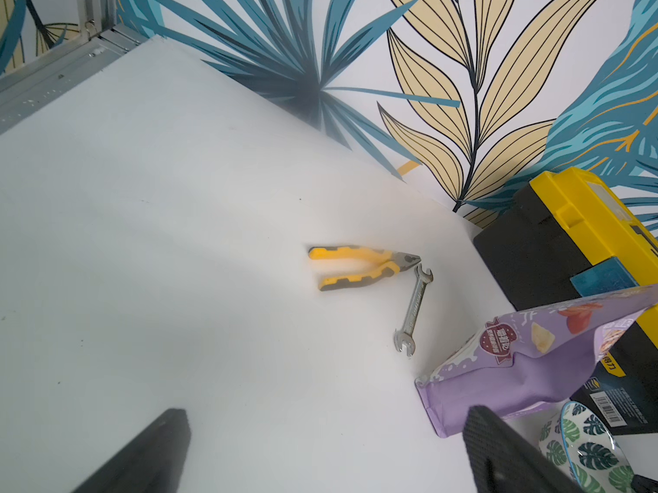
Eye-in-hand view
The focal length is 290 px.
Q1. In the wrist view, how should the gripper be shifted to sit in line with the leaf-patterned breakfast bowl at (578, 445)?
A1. Right: 0.312m and down: 0.271m.

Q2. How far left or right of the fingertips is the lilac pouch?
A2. Right: 0.164m.

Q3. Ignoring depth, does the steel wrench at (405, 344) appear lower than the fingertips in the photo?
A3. No.

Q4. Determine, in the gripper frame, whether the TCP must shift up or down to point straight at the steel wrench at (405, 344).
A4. Down.

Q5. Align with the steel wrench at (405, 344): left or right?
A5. Right.

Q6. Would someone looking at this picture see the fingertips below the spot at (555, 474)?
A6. No.

